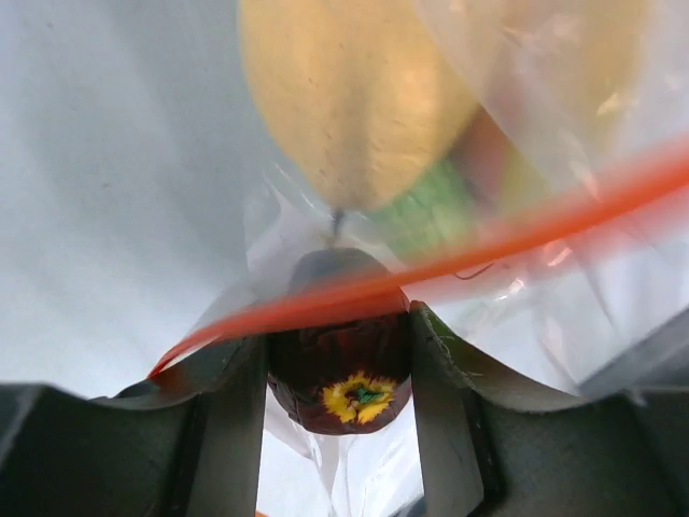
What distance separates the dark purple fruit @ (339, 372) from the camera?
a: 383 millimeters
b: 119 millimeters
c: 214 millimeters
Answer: b
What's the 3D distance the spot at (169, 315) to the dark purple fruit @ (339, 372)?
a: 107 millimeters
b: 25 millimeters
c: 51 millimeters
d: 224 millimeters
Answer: a
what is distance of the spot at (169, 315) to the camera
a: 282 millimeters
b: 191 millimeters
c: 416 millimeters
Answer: b
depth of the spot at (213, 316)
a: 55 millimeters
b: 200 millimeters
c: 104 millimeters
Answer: b
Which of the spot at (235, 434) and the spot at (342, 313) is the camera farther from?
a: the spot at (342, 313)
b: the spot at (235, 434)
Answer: a
